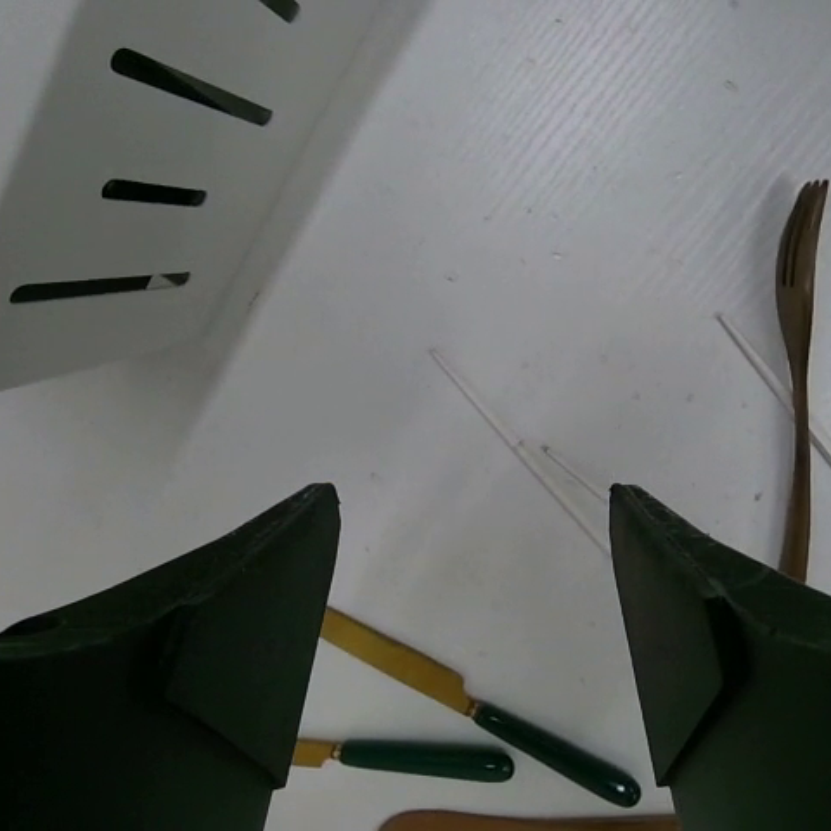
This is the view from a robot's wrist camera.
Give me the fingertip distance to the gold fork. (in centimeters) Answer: 16.2 centimeters
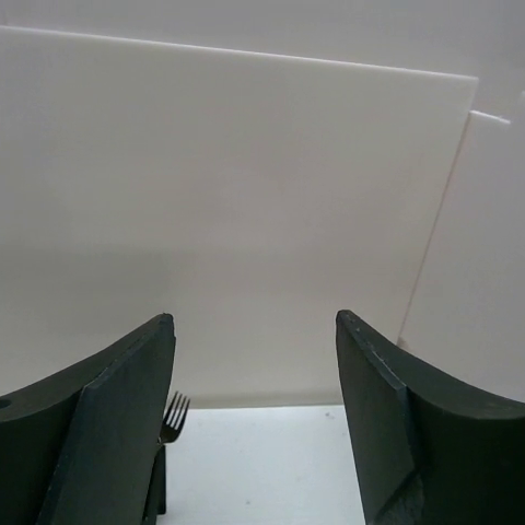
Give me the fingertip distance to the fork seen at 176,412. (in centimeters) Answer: 39.6 centimeters
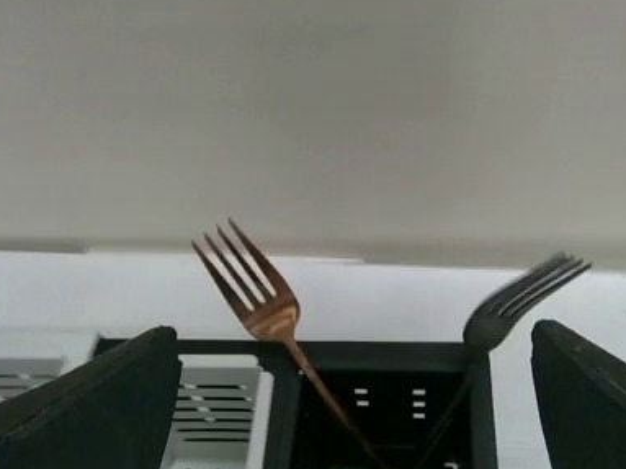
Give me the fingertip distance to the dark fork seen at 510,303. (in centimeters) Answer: 13.7 centimeters
